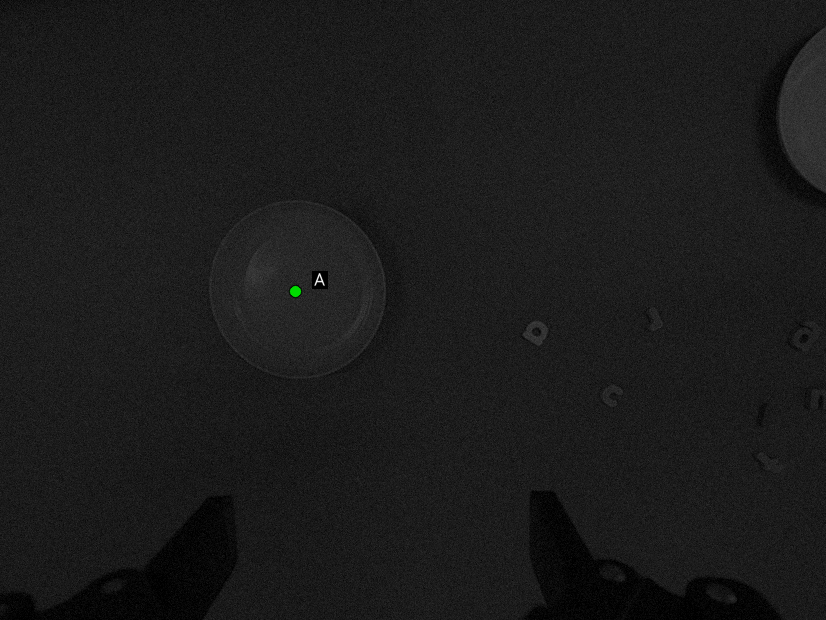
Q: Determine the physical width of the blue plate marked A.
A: About 19.8 cm.
